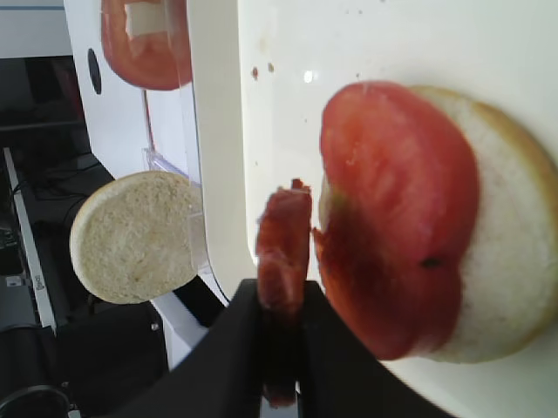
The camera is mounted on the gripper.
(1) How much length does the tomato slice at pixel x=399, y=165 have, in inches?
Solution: 3.4in.
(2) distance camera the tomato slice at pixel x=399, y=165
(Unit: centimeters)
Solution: 11.5cm.
